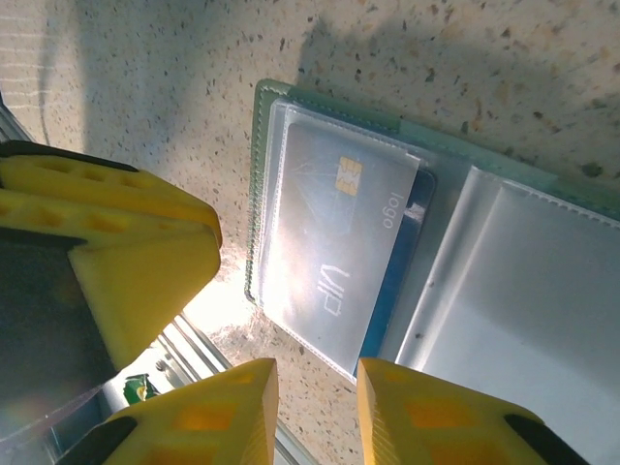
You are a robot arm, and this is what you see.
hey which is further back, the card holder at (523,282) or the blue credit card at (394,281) The blue credit card is the more distant one.
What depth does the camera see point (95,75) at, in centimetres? Roughly 25.1cm from the viewpoint.
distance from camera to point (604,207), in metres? It's 0.080m away.
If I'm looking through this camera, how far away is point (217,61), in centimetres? That's 16.2cm.
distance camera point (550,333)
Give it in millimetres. The camera is 94mm from point (550,333).
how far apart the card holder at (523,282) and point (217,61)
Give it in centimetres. Around 14.4cm.
